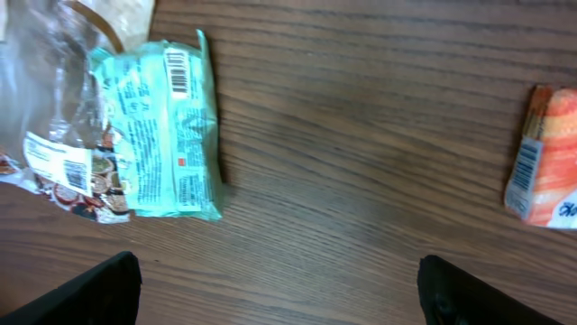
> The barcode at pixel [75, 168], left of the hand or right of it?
left
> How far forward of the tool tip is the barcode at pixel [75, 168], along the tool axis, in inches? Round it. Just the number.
4
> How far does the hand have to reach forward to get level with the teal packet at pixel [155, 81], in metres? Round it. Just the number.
0.11
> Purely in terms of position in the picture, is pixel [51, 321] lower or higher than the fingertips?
lower
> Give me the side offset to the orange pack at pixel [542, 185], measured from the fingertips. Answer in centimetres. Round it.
13 right
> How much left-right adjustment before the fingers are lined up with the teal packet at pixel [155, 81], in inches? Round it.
3 left
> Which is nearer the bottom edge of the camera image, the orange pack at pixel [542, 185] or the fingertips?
the fingertips
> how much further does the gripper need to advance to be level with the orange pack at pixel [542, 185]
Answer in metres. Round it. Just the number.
0.06
